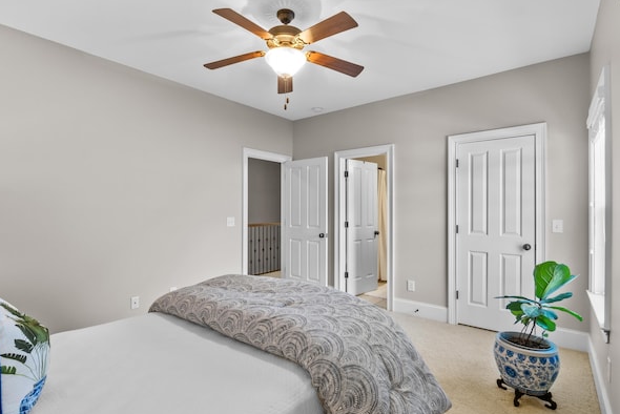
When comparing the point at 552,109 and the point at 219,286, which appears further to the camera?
the point at 552,109

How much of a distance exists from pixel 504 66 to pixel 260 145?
9.61 feet

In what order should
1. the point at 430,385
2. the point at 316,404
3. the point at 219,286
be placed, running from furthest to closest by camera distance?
the point at 219,286, the point at 430,385, the point at 316,404

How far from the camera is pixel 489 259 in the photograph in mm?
3433

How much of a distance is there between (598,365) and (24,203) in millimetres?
4414

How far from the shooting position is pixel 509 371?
2.16m

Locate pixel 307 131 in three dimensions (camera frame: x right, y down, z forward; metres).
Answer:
(-0.04, -1.10, 4.97)

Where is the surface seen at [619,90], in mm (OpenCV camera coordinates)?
(1512, -566, 1652)

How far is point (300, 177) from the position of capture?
4.89m

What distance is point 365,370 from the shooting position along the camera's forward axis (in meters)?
1.26

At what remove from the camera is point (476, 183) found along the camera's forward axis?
11.5ft

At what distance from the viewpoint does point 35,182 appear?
2.69 meters

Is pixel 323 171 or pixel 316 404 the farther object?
pixel 323 171

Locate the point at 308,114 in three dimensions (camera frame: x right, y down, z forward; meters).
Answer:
(-0.02, -1.31, 4.77)

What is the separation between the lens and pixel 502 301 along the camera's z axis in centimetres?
336

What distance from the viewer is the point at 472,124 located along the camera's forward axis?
3565 millimetres

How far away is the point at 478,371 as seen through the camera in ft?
8.53

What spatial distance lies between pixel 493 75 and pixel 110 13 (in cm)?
341

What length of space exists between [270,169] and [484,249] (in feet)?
16.8

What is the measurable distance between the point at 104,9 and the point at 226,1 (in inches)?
34.2

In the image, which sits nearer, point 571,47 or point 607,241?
point 607,241

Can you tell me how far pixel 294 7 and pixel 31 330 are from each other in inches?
90.0

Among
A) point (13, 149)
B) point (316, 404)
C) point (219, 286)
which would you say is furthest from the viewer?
point (13, 149)
